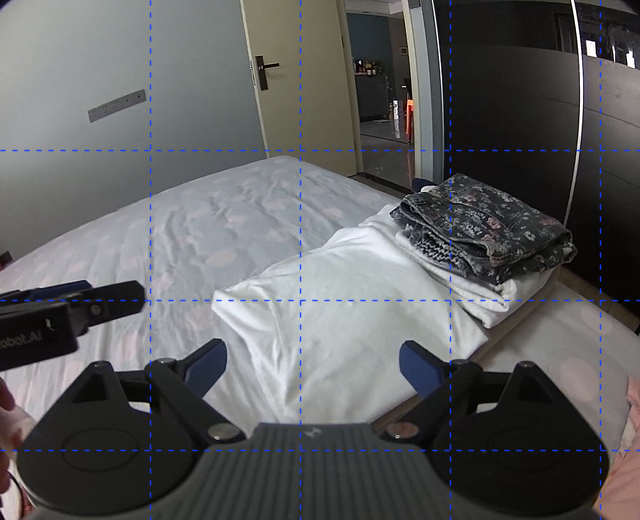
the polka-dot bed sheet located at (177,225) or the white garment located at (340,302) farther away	the polka-dot bed sheet
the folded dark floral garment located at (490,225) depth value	0.381 m
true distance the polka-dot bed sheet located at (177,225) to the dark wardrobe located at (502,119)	1.518 m
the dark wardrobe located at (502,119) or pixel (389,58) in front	the dark wardrobe located at (502,119)
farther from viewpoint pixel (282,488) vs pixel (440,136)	pixel (440,136)
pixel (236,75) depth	1.712 m
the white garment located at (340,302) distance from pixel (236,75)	1.956 m
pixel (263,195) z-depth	0.942 m
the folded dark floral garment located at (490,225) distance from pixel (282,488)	0.431 m
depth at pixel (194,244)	0.721 m
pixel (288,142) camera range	2.007 m
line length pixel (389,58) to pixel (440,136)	3.603 m
